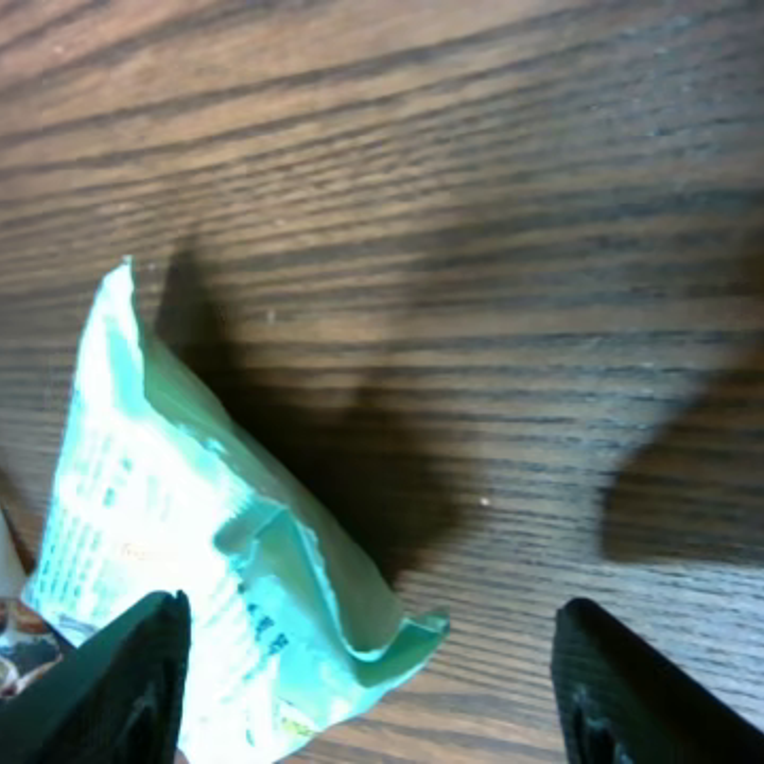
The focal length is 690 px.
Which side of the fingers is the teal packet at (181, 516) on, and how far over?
3.0 centimeters left
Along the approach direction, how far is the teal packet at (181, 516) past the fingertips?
approximately 1.7 centimeters
